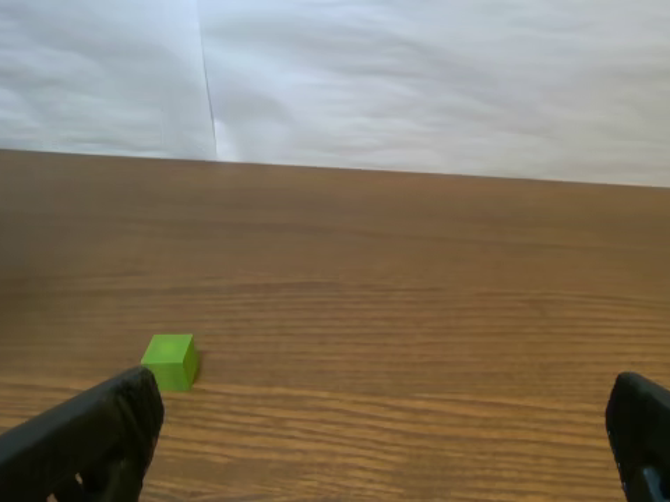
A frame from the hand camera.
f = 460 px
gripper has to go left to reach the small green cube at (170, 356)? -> Yes
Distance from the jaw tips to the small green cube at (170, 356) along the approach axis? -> Approx. 0.151 m.
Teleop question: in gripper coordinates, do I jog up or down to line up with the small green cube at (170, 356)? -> Down.
